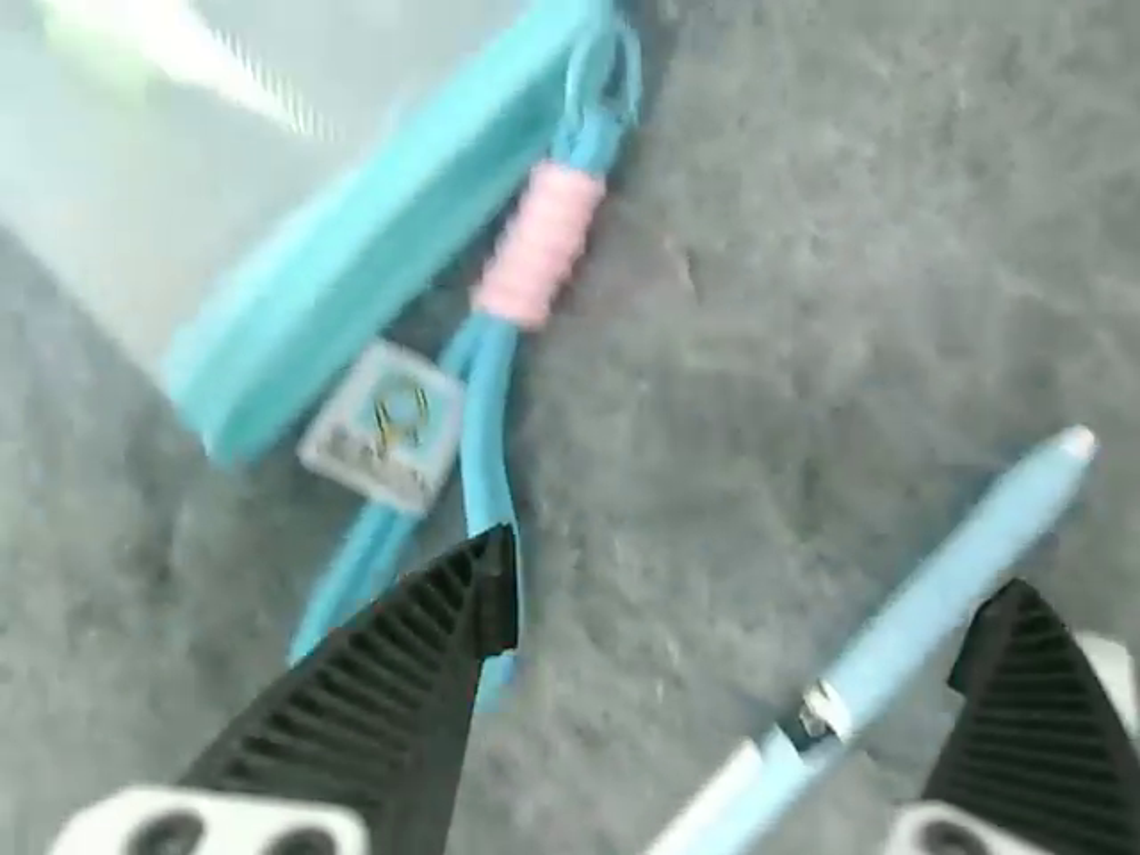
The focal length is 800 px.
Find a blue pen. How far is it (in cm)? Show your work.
Position in the image: (927, 606)
Endpoints: (857, 632), (908, 681)
Apparent span = sqrt((908 - 857)**2 + (681 - 632)**2) = 71 px
Actual span ~ 1.5 cm
Depth = focal length * actual span / apparent span = 800 * 1.5 / 71 = 16.9 cm
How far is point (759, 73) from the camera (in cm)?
16.6
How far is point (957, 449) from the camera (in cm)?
16.2
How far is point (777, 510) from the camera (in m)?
0.167
